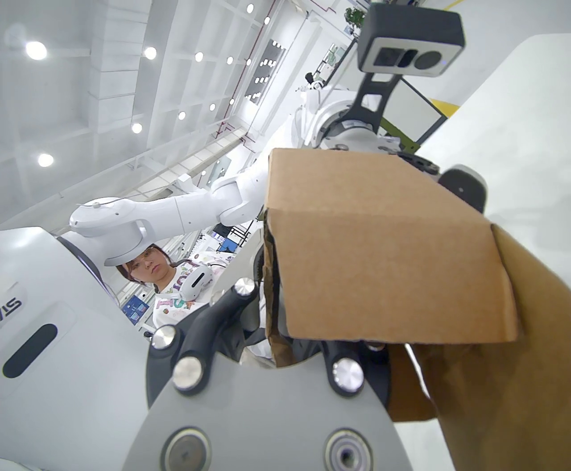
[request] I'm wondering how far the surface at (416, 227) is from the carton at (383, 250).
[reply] 1.6 cm
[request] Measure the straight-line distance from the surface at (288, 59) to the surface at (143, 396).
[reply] 659.4 cm
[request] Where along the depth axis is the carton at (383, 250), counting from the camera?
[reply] 7.0 cm
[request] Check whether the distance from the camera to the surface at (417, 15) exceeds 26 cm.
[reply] no
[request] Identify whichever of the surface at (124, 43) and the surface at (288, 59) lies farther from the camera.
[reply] the surface at (288, 59)
